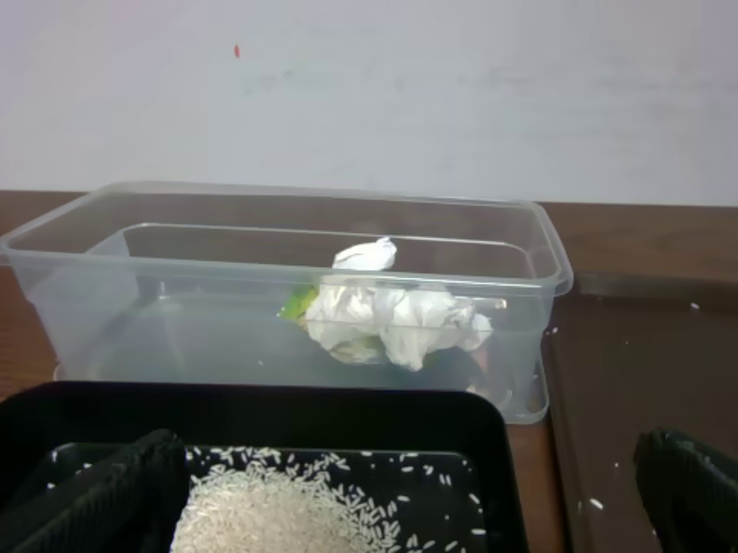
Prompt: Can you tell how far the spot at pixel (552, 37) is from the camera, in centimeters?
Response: The spot at pixel (552, 37) sits about 51.0 cm away.

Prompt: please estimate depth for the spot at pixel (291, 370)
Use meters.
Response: Around 0.298 m.

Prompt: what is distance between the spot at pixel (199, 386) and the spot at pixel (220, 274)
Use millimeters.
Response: Close to 71 mm.

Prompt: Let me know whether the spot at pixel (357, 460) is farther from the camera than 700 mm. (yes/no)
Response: No

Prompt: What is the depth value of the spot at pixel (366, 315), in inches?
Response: I'd estimate 10.4 in.

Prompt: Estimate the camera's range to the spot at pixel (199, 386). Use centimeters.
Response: Maybe 28.8 cm.

